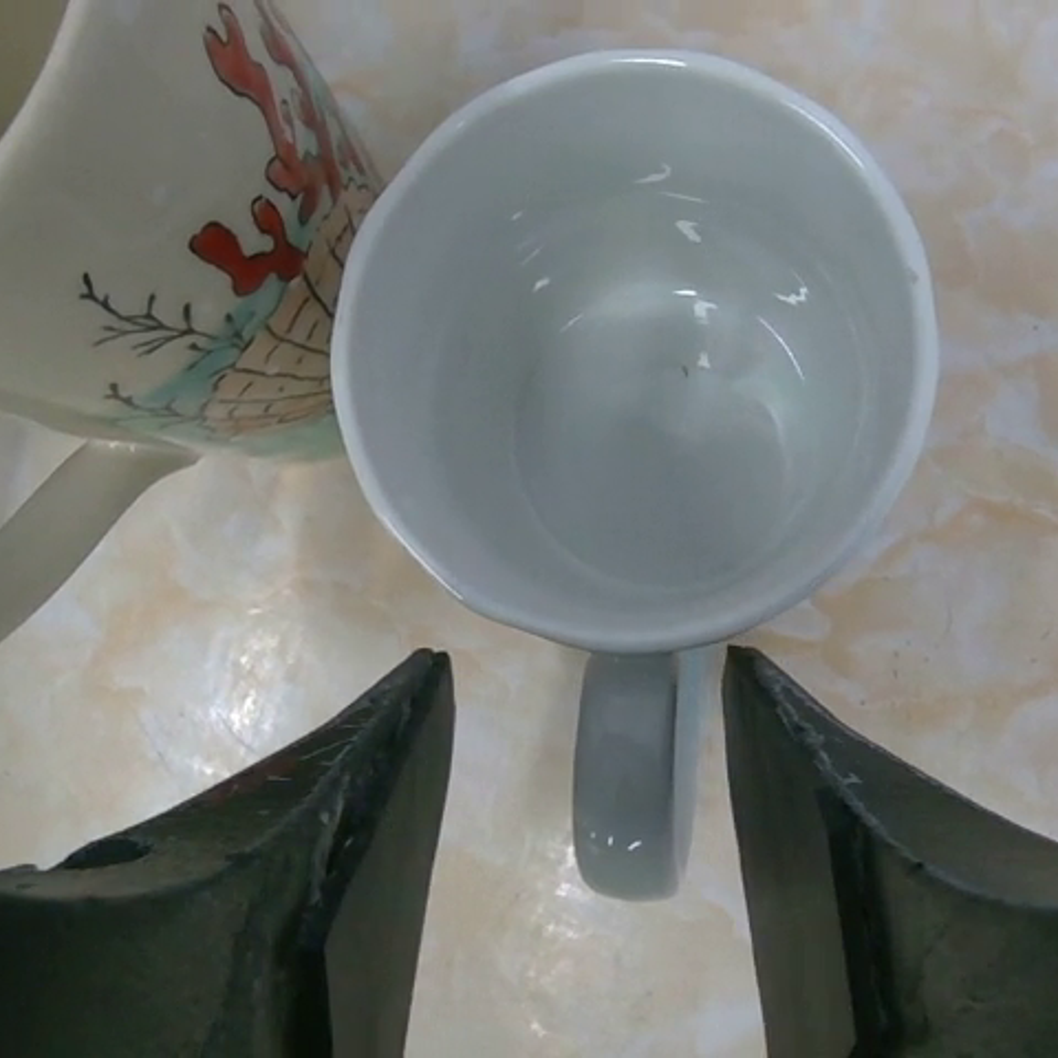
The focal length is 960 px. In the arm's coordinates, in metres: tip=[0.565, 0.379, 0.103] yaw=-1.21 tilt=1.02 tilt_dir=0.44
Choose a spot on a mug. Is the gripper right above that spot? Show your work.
Mug: pixel (635, 395)
Going straight down, the gripper lands at: (587, 666)
Gap right in the picture ≈ 0.002 m
Gap up in the picture ≈ 0.059 m
Picture right, in the arm's axes = (cos(yaw), sin(yaw)) = (cos(-1.21), sin(-1.21)) = (0.353, -0.936)
Picture up, in the arm's axes = (-sin(yaw), cos(yaw)) = (0.936, 0.353)
Move = gap right × picture right + gap up × picture up = 0.002 × (0.353, -0.936) + 0.059 × (0.936, 0.353) = (0.056, 0.019) m
Target = tip + move = (0.565, 0.379) + (0.056, 0.019) = (0.621, 0.398) m
Length of the move = √(0.056² + 0.019²) = 0.059 m
Lined up (within 0.02 m)? 0.059 ≥ 0.02, so no
